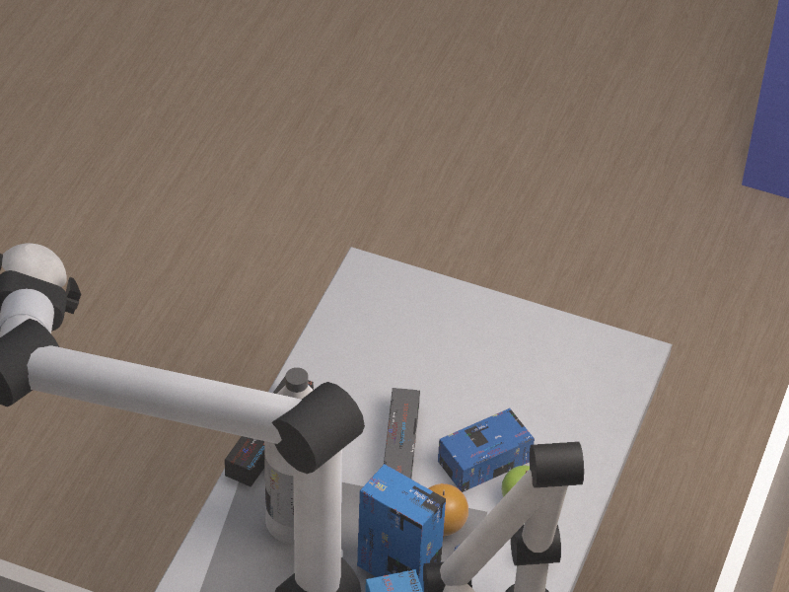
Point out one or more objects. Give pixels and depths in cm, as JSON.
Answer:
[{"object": "bowl", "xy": [35, 262], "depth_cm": 306.2}]

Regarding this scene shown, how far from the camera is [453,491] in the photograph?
316.9 centimetres

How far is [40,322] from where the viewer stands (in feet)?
9.525

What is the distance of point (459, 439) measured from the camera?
325.1cm

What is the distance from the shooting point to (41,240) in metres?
4.434

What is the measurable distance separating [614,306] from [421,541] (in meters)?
1.431

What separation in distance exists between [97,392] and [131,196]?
5.795ft

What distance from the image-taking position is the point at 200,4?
493.7cm

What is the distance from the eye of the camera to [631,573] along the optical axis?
3.932 m

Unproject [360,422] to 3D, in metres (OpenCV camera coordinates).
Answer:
(-0.041, 0.154, 2.749)

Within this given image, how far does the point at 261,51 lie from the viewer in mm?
4837

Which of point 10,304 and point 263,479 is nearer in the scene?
point 10,304

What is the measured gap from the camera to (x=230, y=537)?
10.447 feet

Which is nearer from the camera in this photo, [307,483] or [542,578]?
[307,483]

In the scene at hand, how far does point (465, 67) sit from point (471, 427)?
1.698 m

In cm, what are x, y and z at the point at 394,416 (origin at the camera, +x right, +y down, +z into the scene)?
(0.1, 17.6, 329.5)

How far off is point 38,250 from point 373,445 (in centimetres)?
57.7

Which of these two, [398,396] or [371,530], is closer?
[371,530]
